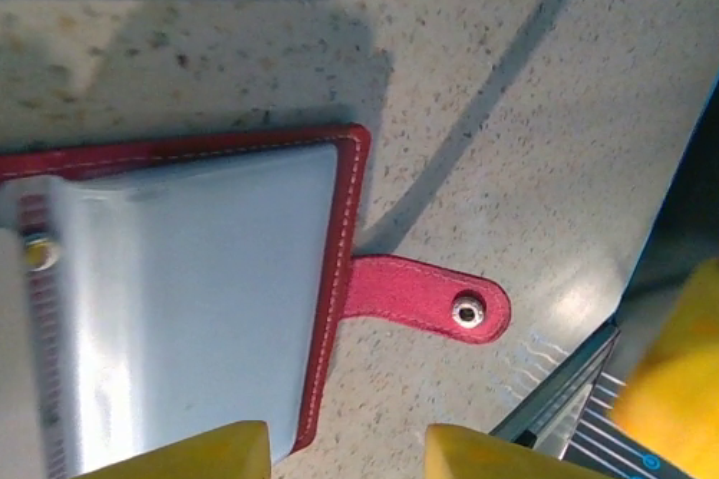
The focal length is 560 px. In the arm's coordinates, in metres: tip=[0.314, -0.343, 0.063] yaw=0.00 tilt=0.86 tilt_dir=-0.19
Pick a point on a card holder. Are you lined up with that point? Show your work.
Card holder: pixel (203, 270)
Spot straight below the gripper: (195, 334)
Gap right in the image ~ 0.004 m
Gap up in the image ~ 0.014 m
Image right, in the arm's axes = (cos(yaw), sin(yaw)) = (cos(0.00), sin(0.00)) = (1.000, 0.000)
Image up, in the arm's axes = (-sin(yaw), cos(yaw)) = (0.000, 1.000)
Move = gap right * image right + gap up * image up = 0.004 * (1.000, 0.000) + 0.014 * (0.000, 1.000) = (0.004, 0.014) m
New position = tip + move = (0.314, -0.343) + (0.004, 0.014) = (0.318, -0.329) m
Length of the move = sqrt(0.004**2 + 0.014**2) = 0.015 m
Lined up (within 0.02 m)? 0.015 < 0.02, so yes
